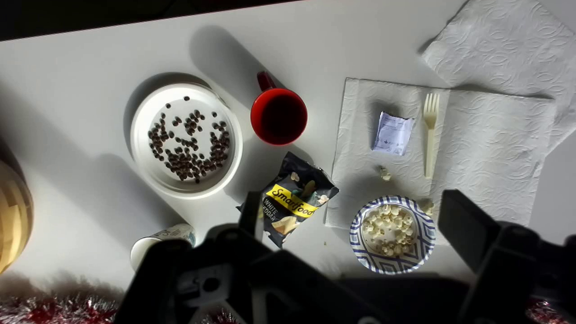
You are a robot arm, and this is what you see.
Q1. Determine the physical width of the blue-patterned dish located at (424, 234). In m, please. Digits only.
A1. 0.145

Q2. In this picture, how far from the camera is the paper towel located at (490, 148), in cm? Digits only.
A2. 57.4

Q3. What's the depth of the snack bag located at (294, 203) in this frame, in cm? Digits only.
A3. 58.0

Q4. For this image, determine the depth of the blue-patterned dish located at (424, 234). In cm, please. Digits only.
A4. 58.7

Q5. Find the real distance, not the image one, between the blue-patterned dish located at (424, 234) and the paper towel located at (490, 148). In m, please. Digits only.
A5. 0.188

